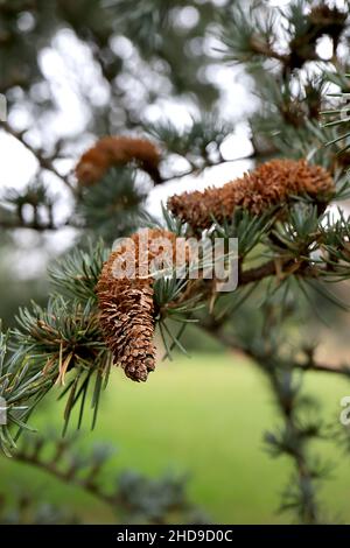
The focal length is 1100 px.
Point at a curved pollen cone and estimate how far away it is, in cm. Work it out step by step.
Pixel: (253, 191)
Edge pixels: (173, 212), (328, 173)
Span in pixels = sqrt((328 - 173)**2 + (212 - 173)**2) = 160 px
True span ~ 5.0 cm
Distance from the camera = focal length * true span / span in pixels = 1100 * 5.0 / 160 = 34.4 cm
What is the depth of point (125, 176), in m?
0.443
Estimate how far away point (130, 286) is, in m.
0.305
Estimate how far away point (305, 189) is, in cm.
34.7
